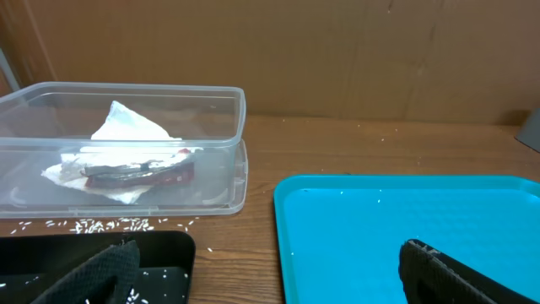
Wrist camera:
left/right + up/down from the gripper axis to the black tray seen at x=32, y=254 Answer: Left 22.0 centimeters, down 12.1 centimeters
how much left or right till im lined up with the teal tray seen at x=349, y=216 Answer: Right 10.0 centimeters
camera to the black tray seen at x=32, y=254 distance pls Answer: 25.0 centimeters
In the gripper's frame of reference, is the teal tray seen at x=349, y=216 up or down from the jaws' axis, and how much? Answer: Down 15.4 centimeters
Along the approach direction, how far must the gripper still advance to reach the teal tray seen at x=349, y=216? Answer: 20.8 centimeters
